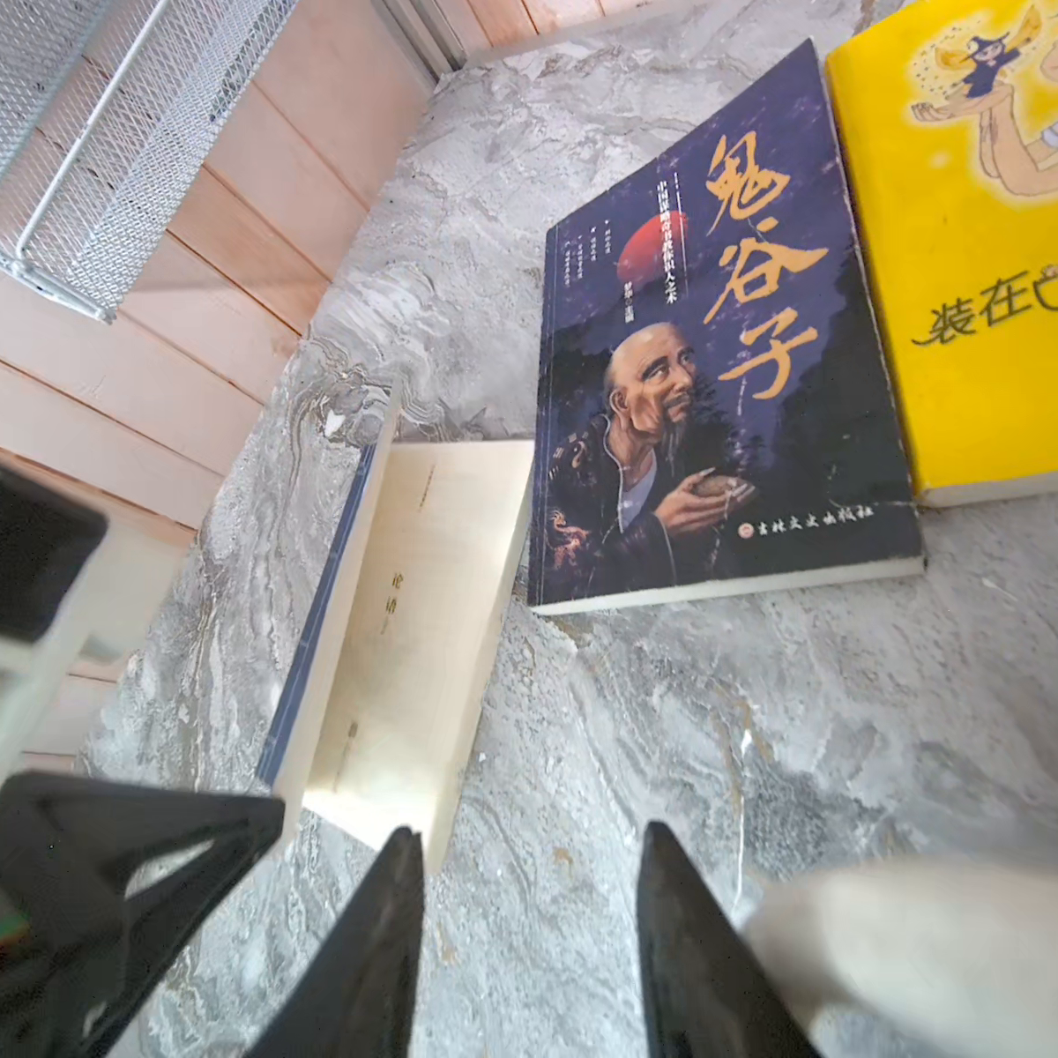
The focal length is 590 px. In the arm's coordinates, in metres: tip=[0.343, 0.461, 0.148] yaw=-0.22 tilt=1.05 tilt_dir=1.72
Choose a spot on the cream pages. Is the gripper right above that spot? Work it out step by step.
Cream pages: at (419, 596)
Spot straight below the gripper: (754, 857)
Offset right in the picture ~ -0.146 m
Offset up in the picture ~ 0.109 m
Picture right, in the arm's axes = (cos(yaw), sin(yaw)) = (cos(-0.22), sin(-0.22)) = (0.976, -0.218)
Picture up, in the arm's axes = (-sin(yaw), cos(yaw)) = (0.218, 0.976)
Move = offset right * picture right + offset up * picture up = -0.146 * (0.976, -0.218) + 0.109 * (0.218, 0.976) = (-0.119, 0.138) m
Target = tip + move = (0.343, 0.461) + (-0.119, 0.138) = (0.224, 0.599) m
Length of the move = sqrt((-0.119)**2 + 0.138**2) = 0.182 m
Lined up (within 0.02 m)? 0.182 >= 0.02, so no
